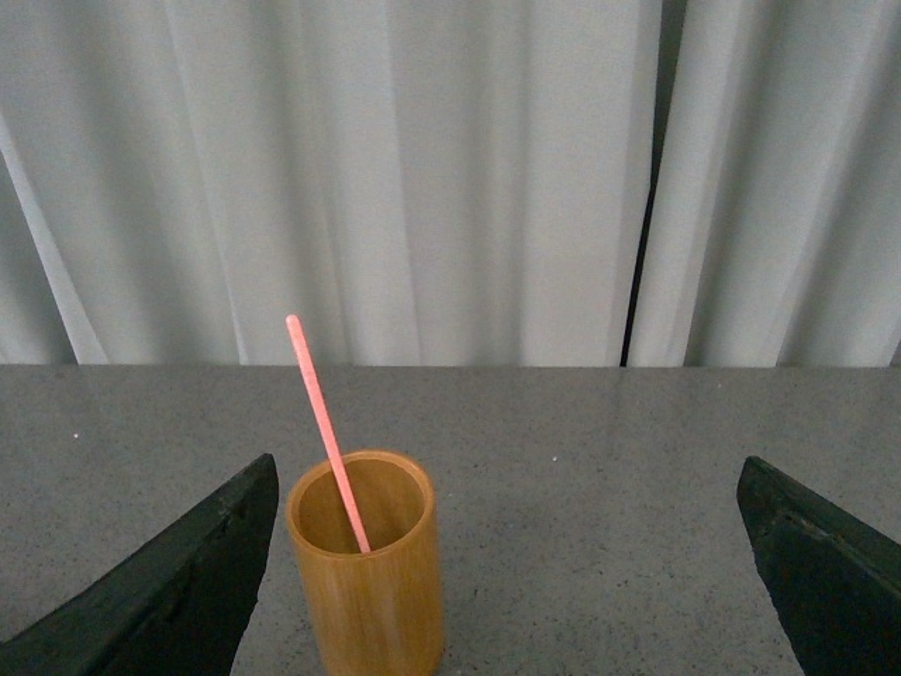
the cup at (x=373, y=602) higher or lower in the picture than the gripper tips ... lower
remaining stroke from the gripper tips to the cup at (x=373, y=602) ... 9.5 cm
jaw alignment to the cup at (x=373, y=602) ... 4.6 cm left; 17.2 cm down
